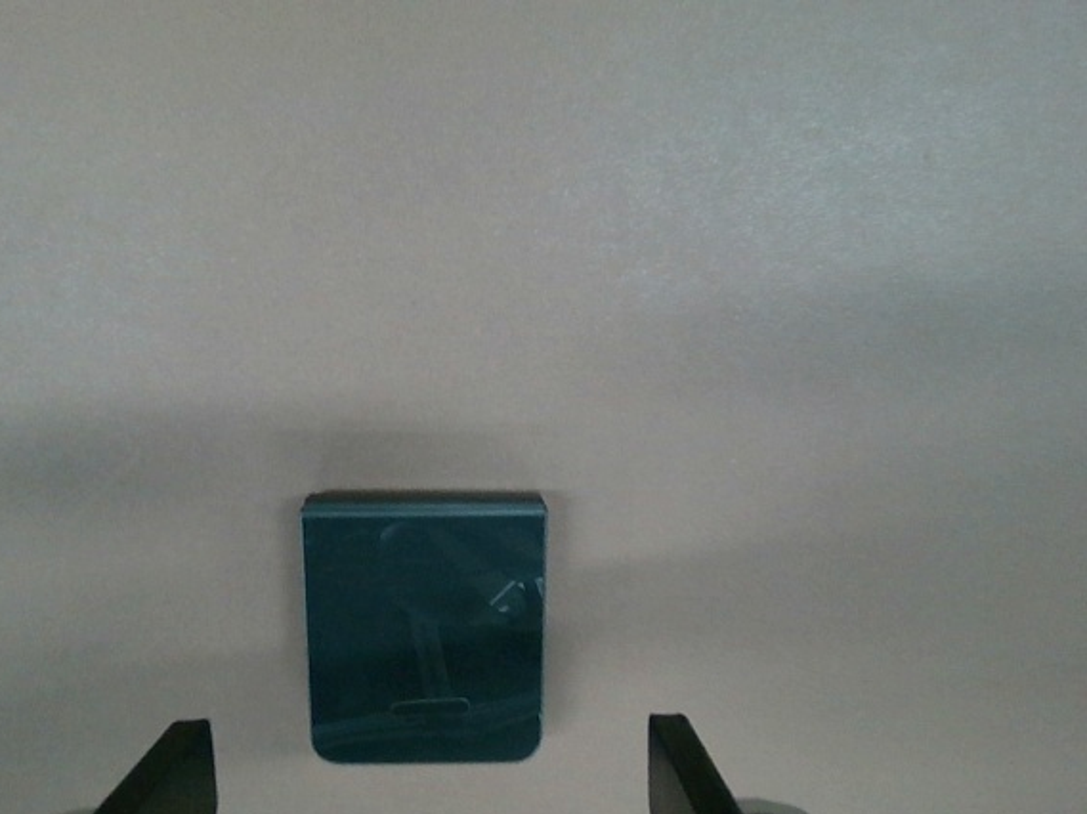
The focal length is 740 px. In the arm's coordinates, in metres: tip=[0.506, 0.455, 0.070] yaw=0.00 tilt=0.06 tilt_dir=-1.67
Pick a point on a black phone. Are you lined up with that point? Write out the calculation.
Black phone: pixel (423, 627)
Going straight down, the gripper lands at: (442, 637)
Offset right in the picture ≈ -0.006 m
Offset up in the picture ≈ 0.003 m
Picture right, in the arm's axes = (cos(yaw), sin(yaw)) = (cos(0.00), sin(0.00)) = (1.000, 0.000)
Picture up, in the arm's axes = (-sin(yaw), cos(yaw)) = (0.000, 1.000)
Move = offset right · picture right + offset up · picture up = -0.006 · (1.000, 0.000) + 0.003 · (0.000, 1.000) = (-0.006, 0.003) m
Goal = tip + move = (0.506, 0.455) + (-0.006, 0.003) = (0.500, 0.458) m
Distance to move = √((-0.006)² + 0.003²) = 0.007 m
Lined up (within 0.02 m)? 0.007 < 0.02, so yes
